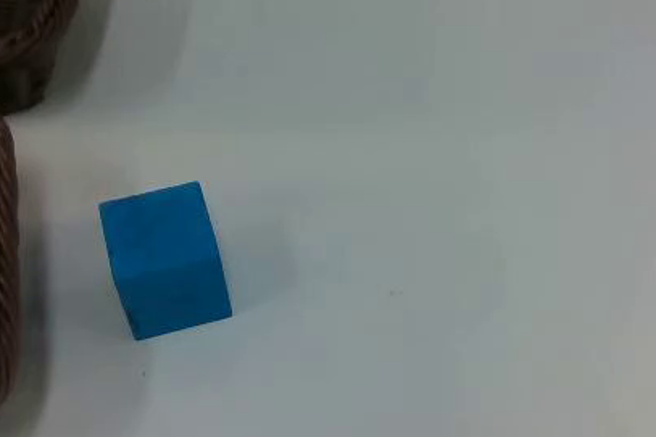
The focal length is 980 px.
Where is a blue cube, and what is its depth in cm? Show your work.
Position in the image: (163, 252)
Edges: (148, 192), (181, 327)
Apparent size = √((181 - 148)² + (327 - 192)²) = 139 px
True size ≈ 6.6 cm
Distance = focal length × true size / apparent size = 980 × 6.6 / 139 = 46.5 cm
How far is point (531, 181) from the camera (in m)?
0.53
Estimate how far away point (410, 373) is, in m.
0.46
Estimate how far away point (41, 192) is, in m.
0.54
